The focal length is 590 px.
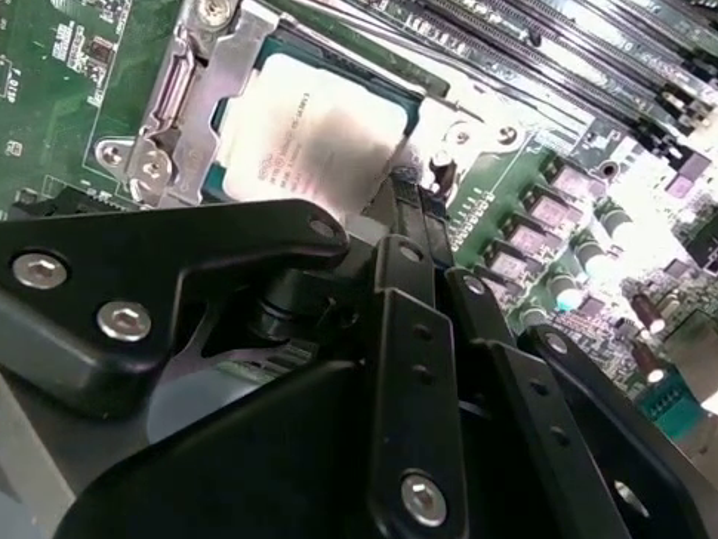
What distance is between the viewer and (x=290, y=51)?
0.142 metres

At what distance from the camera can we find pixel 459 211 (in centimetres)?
17.2

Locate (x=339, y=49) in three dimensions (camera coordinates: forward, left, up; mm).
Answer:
(144, 5, 55)

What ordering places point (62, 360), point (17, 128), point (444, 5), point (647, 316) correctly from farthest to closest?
point (647, 316)
point (17, 128)
point (444, 5)
point (62, 360)

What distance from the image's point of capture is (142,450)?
0.208 feet

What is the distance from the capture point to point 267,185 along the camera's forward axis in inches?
6.28

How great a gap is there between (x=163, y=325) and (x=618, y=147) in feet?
0.446

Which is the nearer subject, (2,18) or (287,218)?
(287,218)

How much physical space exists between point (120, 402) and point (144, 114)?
0.336ft

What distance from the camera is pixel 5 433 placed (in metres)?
0.070

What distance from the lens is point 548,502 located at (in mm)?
71

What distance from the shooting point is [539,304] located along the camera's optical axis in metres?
0.191

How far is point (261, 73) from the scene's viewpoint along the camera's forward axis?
0.469ft

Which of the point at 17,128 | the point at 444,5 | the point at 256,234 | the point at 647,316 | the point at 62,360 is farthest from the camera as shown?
the point at 647,316

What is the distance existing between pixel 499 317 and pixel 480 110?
6.5 cm

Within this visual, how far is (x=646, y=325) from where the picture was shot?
183 mm

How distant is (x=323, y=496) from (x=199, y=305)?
42 millimetres

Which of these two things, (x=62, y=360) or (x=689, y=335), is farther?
(x=689, y=335)

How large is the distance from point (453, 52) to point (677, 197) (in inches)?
3.16

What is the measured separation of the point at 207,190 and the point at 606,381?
0.111 m

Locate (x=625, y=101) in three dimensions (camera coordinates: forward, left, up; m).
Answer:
(0.151, -0.070, 0.044)

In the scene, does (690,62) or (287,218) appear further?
(690,62)

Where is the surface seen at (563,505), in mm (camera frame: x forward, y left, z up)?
(70, -24, -28)
